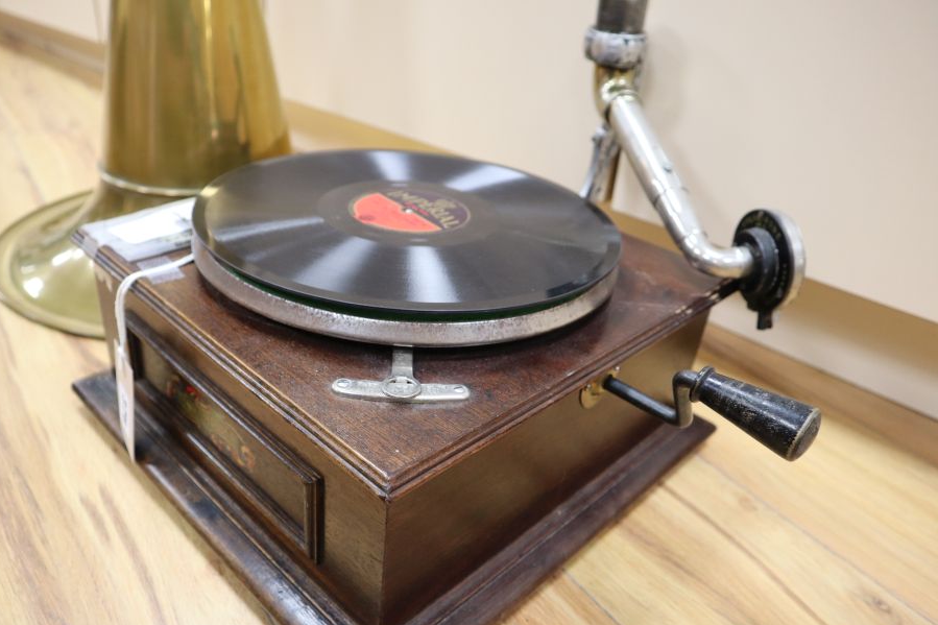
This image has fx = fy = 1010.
Question: What size is the red record label at [409, 211] along its longest edge?
Answer: roughly 8 cm

Question: Pick the farther one: the metal crank handle at [735, 406] or the paper price tag at [125, 398].
Answer: the paper price tag

Question: I'd like the distance from the camera to the red record label at [409, 211].
Answer: roughly 66 cm

Question: At what distance from the camera does the wooden drawer front at [229, 440] appear?
Answer: roughly 61 cm

Question: How far back from the lens is the chrome tone arm at [670, 191]?
Answer: roughly 70 cm

Question: check: width of the chrome tone arm at [670, 191] < 4 cm? (Y/N)
Answer: Y

